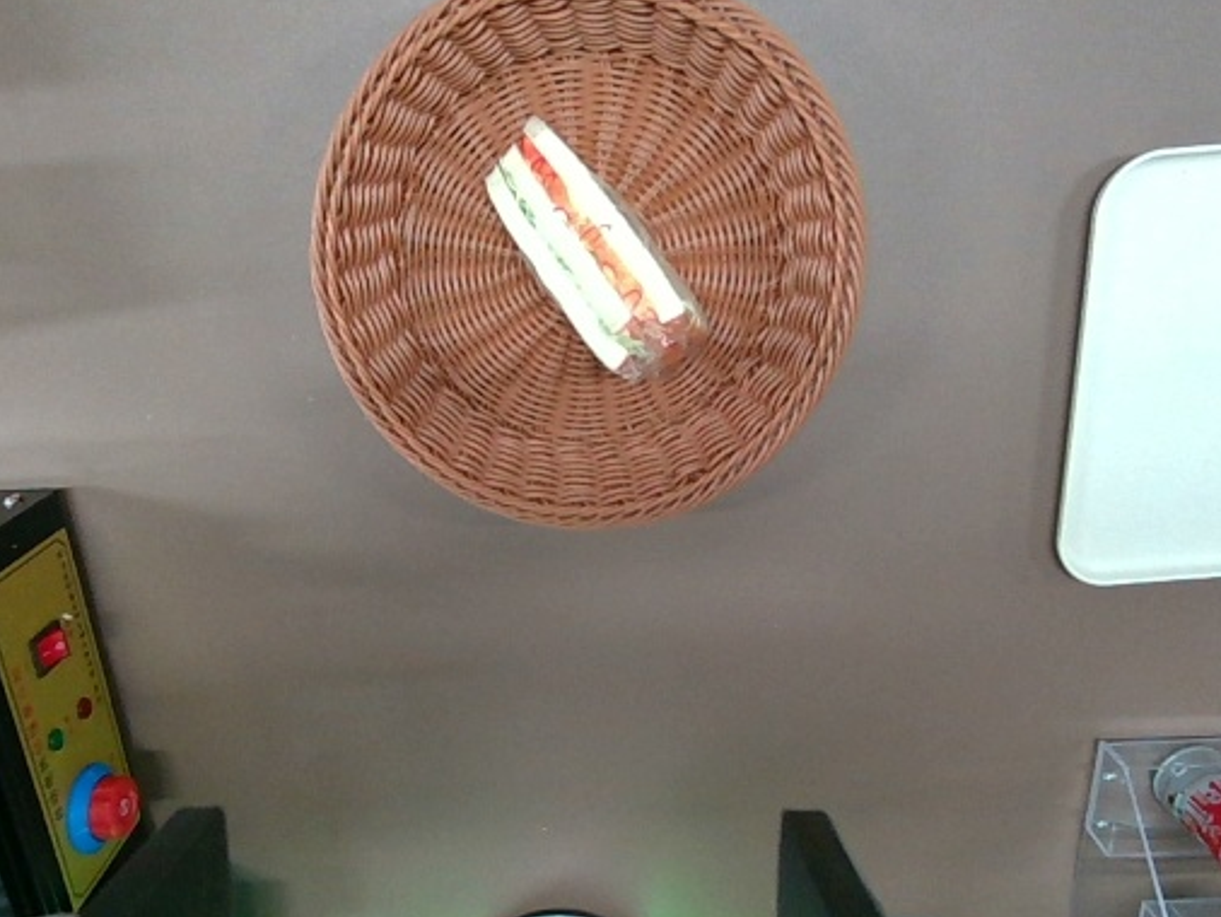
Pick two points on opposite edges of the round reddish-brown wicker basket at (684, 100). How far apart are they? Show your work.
True span ≈ 28.9 cm
Opposite edges: (312, 240), (862, 240)
Span in the image = 862 - 312 = 550 px
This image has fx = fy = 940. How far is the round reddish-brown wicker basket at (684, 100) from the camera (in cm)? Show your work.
Depth = focal length × true span / span in the image = 940 × 28.9 / 550 = 49.4 cm
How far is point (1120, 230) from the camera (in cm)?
53.3
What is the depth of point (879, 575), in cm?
62.0
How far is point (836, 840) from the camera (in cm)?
13.5
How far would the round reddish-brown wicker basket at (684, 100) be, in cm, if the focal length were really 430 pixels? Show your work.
Depth = focal length × true span / span in the image = 430 × 28.9 / 550 = 22.6 cm
